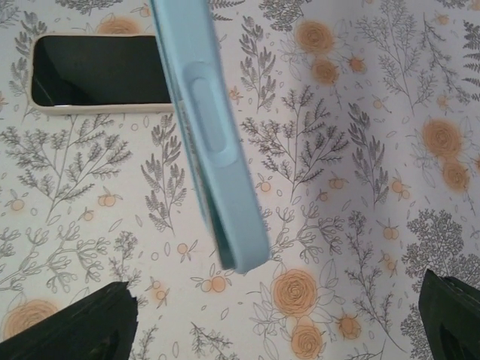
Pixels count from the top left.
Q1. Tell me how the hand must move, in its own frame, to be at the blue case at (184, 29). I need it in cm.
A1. 2.5 cm to the left, 7.2 cm up, 1.4 cm forward

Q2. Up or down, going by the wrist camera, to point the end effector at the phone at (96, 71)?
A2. up

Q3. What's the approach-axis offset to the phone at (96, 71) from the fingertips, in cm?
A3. about 22.5 cm

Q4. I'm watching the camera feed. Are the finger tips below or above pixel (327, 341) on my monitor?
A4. above

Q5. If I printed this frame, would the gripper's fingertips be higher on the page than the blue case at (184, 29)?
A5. no

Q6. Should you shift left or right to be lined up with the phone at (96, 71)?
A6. left

